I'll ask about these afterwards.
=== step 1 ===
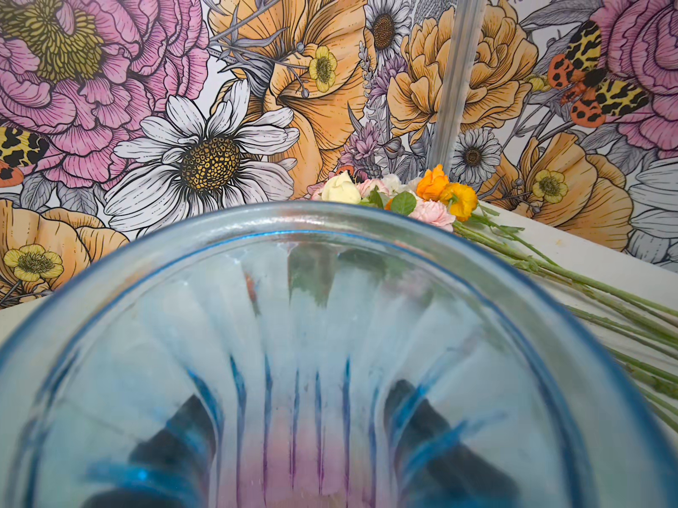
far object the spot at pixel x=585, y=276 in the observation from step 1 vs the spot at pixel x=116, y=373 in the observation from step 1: spot at pixel x=585, y=276 in the observation from step 1
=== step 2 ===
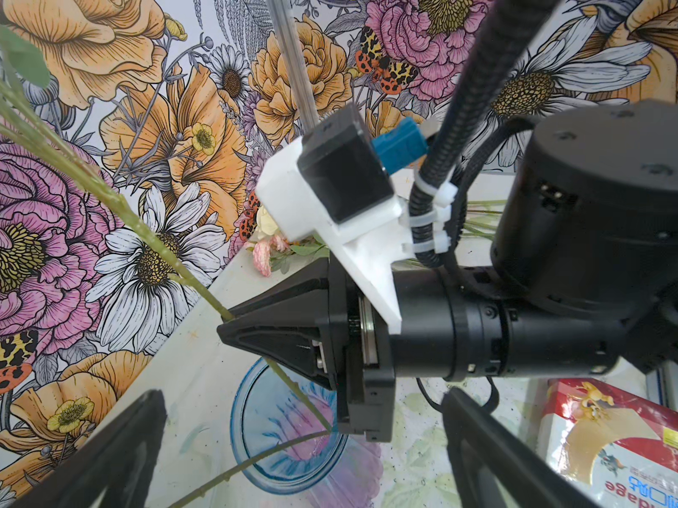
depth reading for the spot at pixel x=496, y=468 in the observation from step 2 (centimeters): 8.0
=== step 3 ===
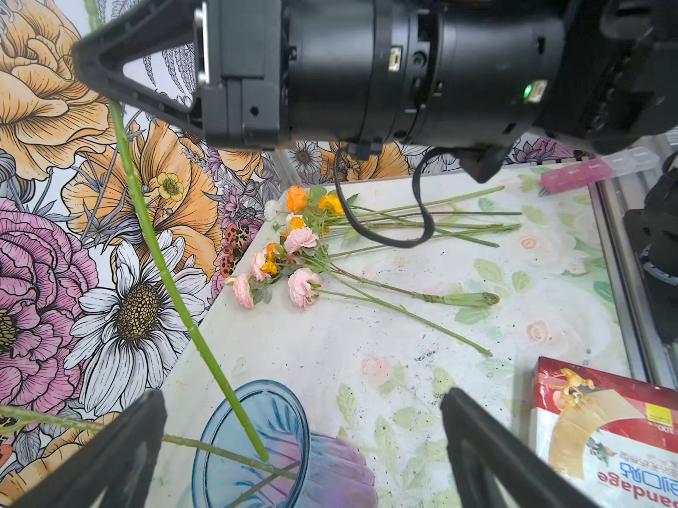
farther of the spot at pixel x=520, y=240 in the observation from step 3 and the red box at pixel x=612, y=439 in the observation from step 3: spot at pixel x=520, y=240 in the observation from step 3
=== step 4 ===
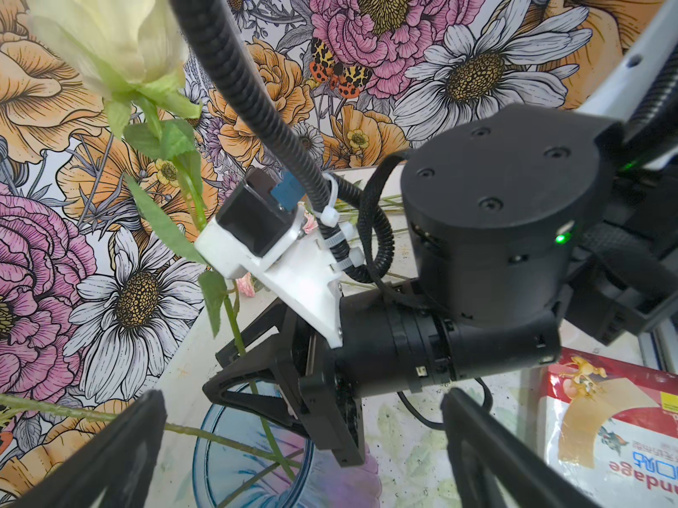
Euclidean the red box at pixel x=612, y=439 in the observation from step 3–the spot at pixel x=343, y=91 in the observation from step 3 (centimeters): 38.7
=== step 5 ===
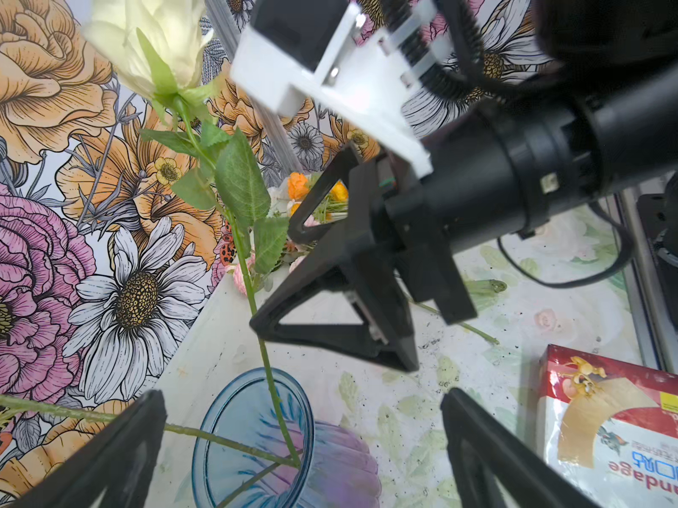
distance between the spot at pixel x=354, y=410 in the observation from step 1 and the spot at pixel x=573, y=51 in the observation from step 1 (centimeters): 69.7
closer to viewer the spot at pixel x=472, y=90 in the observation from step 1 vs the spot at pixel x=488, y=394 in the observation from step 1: spot at pixel x=488, y=394 in the observation from step 1
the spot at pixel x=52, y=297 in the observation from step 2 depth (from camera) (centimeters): 40.1
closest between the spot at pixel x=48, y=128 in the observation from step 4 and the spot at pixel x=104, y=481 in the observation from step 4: spot at pixel x=104, y=481 in the observation from step 4
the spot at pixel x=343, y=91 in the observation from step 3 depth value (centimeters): 11.5
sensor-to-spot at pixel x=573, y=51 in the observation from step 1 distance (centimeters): 53.0
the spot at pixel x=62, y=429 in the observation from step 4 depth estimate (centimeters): 43.2
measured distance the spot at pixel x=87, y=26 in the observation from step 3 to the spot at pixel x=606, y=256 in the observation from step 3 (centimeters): 90.2
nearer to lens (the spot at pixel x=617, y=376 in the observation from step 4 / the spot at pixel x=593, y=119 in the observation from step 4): spot at pixel x=593, y=119 in the observation from step 4
